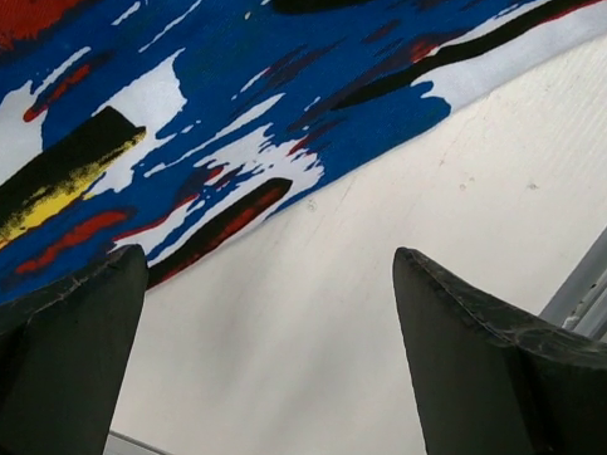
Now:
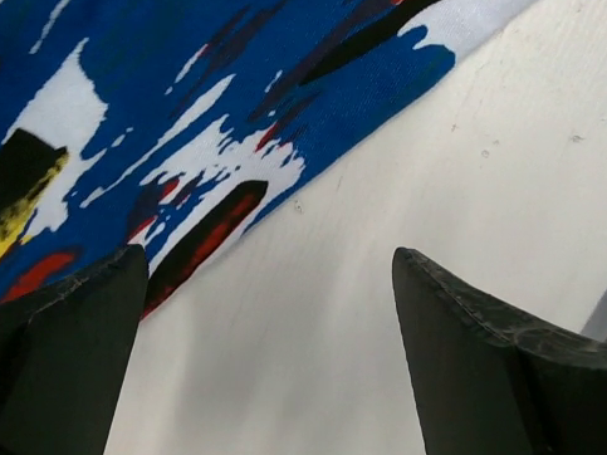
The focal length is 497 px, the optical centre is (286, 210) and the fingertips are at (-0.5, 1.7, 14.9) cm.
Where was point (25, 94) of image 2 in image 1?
[123, 81]
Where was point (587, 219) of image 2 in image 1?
[534, 252]
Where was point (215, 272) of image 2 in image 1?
[237, 247]
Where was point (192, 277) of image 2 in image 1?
[218, 248]
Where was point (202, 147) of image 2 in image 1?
[247, 145]
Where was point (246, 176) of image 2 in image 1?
[276, 174]
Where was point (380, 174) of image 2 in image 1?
[379, 189]
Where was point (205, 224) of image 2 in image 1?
[237, 207]
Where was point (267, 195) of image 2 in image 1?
[289, 191]
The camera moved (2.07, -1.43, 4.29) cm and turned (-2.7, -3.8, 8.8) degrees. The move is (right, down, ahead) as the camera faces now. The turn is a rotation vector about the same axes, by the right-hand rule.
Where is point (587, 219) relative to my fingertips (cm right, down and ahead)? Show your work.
Same point in image 1: (534, 252)
Lens distortion: small
Corrected for the turn = (534, 252) rotated by (2.7, 3.8, -8.8) degrees = (578, 187)
Parallax in y = 187 - 219 = -32 px
Pixels from centre = 187 - 210 = -23 px
Depth = (focal length * move down - pixels from centre * move ahead) / parallax = (497 * (-1.43) - (-23) * 4.29) / (-32) = (-710.71 - (-98.67)) / (-32) = -612.04 / (-32) = 19.1 cm
Right of the camera = (x - centre x) * depth / focal length = (587 - 286) * 19.1 / 497 = 11.6 cm
Down from the camera = (y - centre y) * depth / focal length = (219 - 210) * 19.1 / 497 = 0.3 cm
From the fingertips = (right, down, depth) - fingertips = (11.6, 0.3, 19.1) - (-0.5, 1.7, 14.9) = (12.1, -1.4, 4.2) cm
Between the fingers? no
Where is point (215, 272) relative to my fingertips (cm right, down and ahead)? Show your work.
Same point in image 1: (237, 247)
Lens distortion: small
Corrected for the turn = (237, 247) rotated by (2.7, 3.8, -8.8) degrees = (274, 228)
Parallax in x = 274 - 215 = 59 px
Pixels from centre = 274 - 286 = -12 px
Depth = (focal length * move right - pixels from centre * move ahead) / parallax = (497 * 2.07 - (-12) * 4.29) / 59 = (1028.79 - (-51.48)) / 59 = 1080.27 / 59 = 18.3 cm
Right of the camera = (x - centre x) * depth / focal length = (215 - 286) * 18.3 / 497 = -2.6 cm
Down from the camera = (y - centre y) * depth / focal length = (272 - 210) * 18.3 / 497 = 2.3 cm
From the fingertips = (right, down, depth) - fingertips = (-2.6, 2.3, 18.3) - (-0.5, 1.7, 14.9) = (-2.1, 0.6, 3.4) cm
Between the fingers? no
